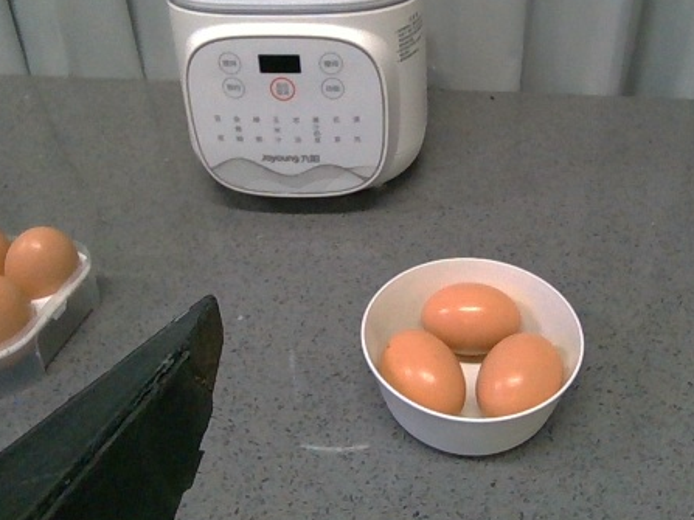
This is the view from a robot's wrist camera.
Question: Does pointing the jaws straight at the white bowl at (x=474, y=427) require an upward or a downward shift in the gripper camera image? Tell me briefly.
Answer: Needs to go down.

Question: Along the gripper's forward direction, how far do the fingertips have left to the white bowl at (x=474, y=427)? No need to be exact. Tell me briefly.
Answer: 5 inches forward.

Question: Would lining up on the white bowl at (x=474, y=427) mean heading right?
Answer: Yep.

